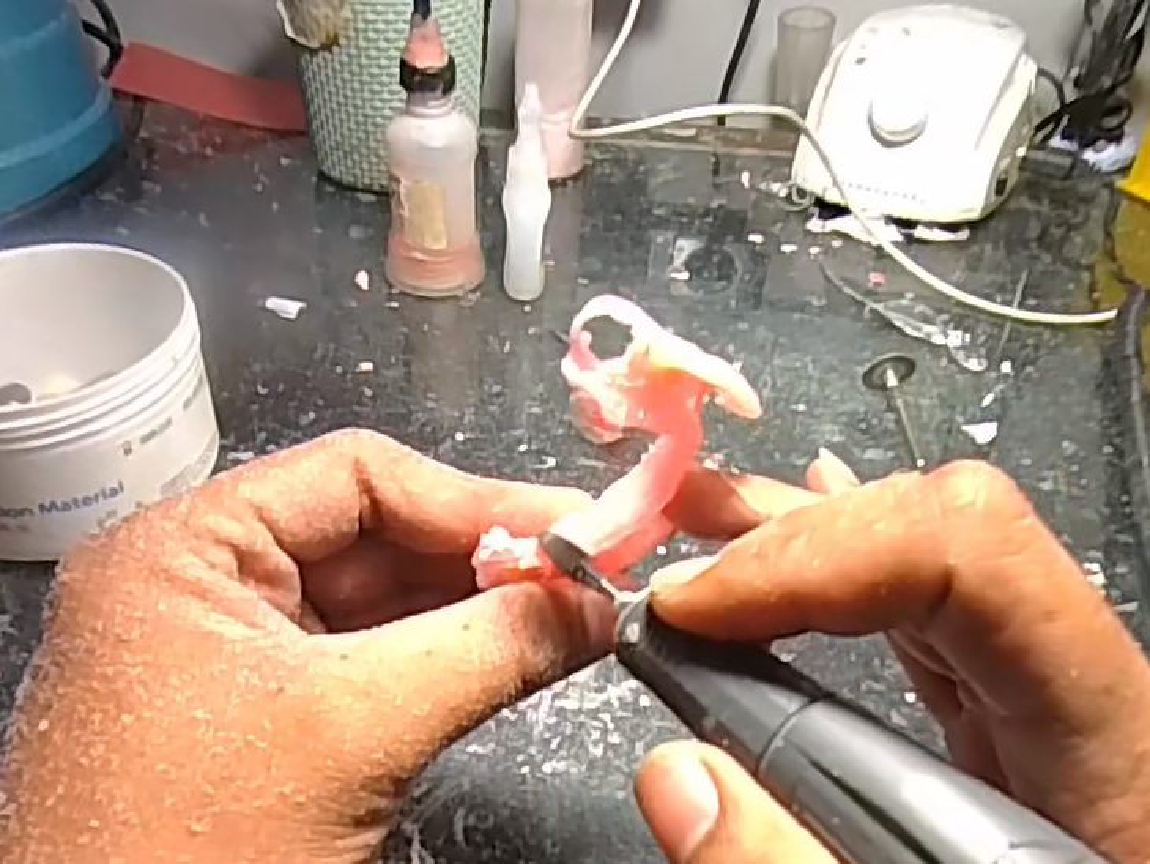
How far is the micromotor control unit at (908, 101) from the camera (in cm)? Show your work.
Edges: (806, 116), (1031, 116)
Actual span ≈ 11.7 cm
Span in pixels = 1031 − 806 = 225 px
Focal length ≈ 990 px
Distance from the camera = focal length × actual span / span in pixels = 990 × 11.7 / 225 = 51.5 cm
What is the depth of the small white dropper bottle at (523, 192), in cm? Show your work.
Edges: (526, 84), (526, 302)
Actual span ≈ 9.1 cm
Span in pixels = 302 − 84 = 218 px
Distance from the camera = focal length × actual span / span in pixels = 990 × 9.1 / 218 = 41.3 cm
